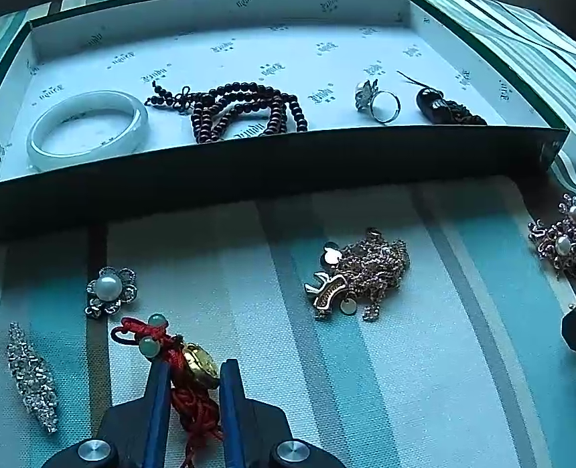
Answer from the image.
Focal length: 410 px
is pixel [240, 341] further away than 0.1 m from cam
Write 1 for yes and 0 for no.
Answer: 1
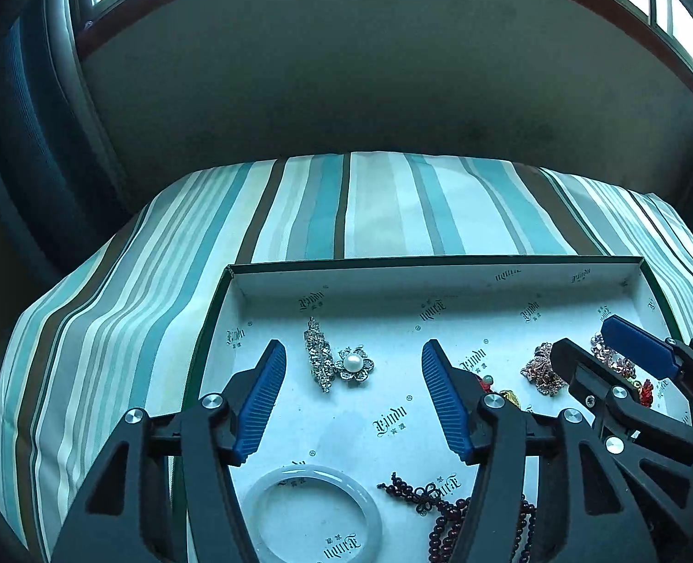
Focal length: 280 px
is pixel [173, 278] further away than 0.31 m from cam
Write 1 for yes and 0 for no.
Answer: 0
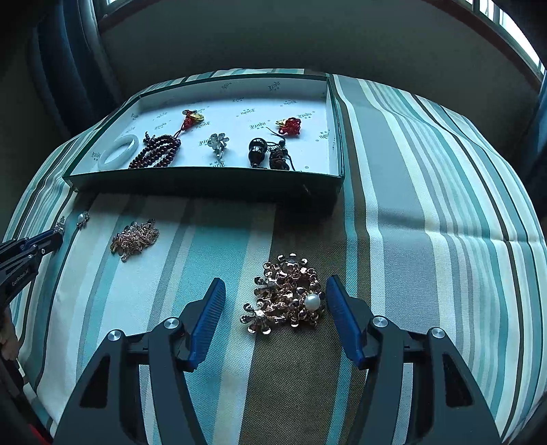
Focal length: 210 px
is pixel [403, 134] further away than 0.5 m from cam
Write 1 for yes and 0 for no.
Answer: 0
